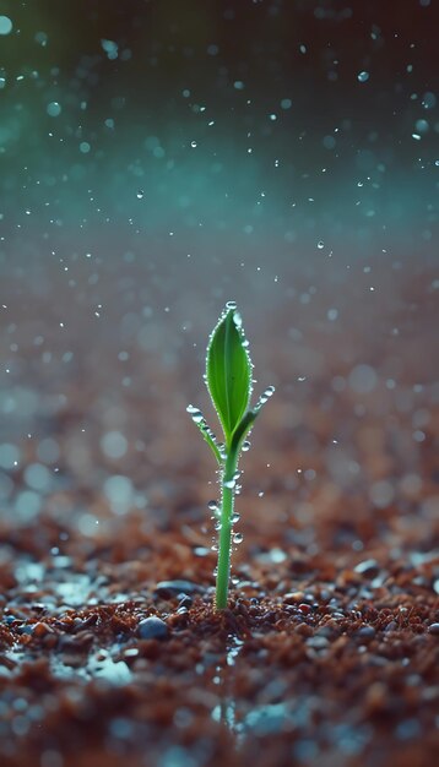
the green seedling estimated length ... 5 cm.
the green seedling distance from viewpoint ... 18 cm.
